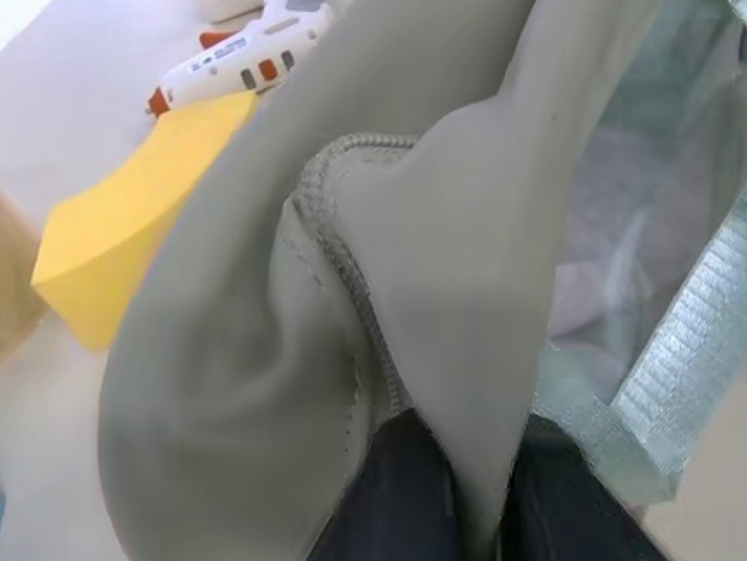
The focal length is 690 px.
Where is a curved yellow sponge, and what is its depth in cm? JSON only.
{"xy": [107, 232], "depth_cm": 28.2}
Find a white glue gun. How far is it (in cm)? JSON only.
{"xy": [256, 57], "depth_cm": 37.0}
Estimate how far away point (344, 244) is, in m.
0.089
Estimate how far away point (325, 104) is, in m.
0.102
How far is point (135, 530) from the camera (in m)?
0.094
